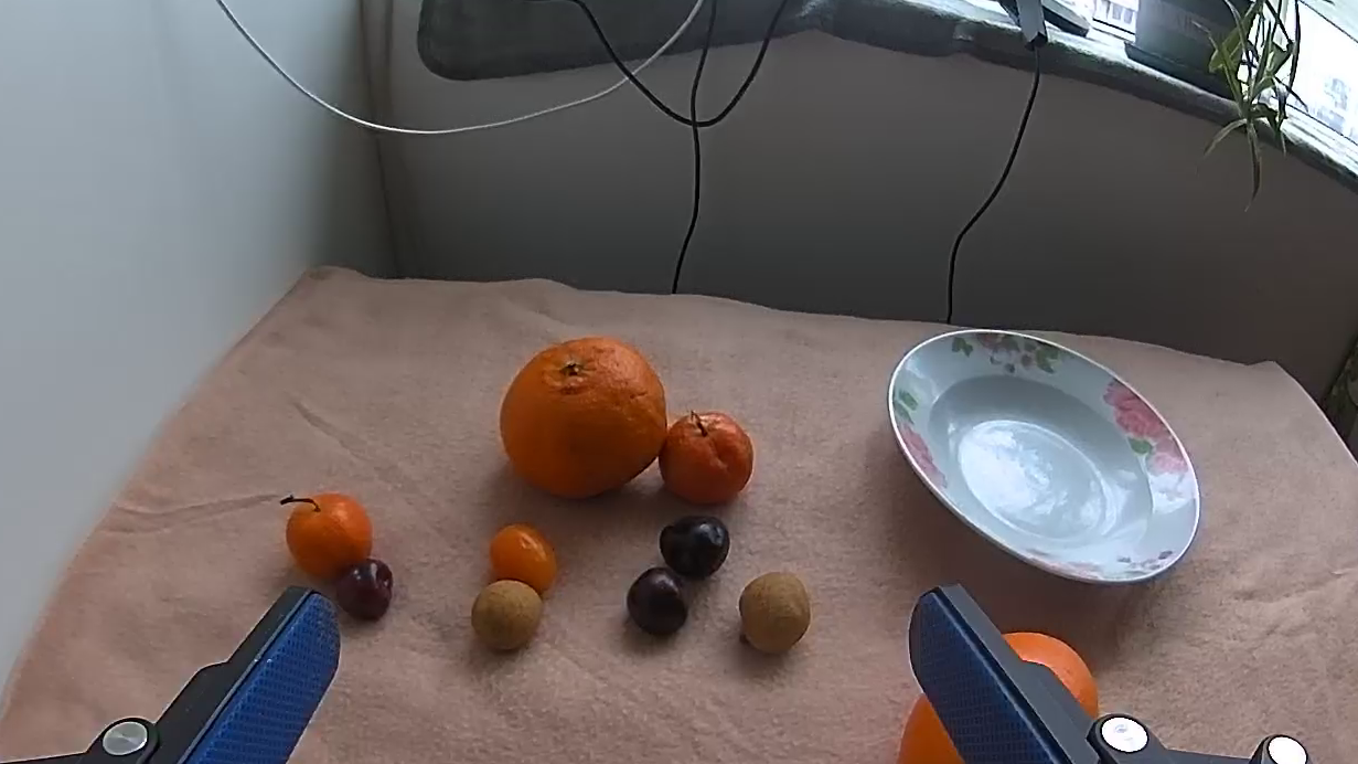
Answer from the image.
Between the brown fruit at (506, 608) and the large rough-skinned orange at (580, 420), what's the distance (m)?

0.080 m

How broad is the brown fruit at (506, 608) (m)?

0.024 m

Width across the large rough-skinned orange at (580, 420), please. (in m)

0.071 m

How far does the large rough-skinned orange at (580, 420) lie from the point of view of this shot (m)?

0.269 m

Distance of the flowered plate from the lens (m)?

0.323 m

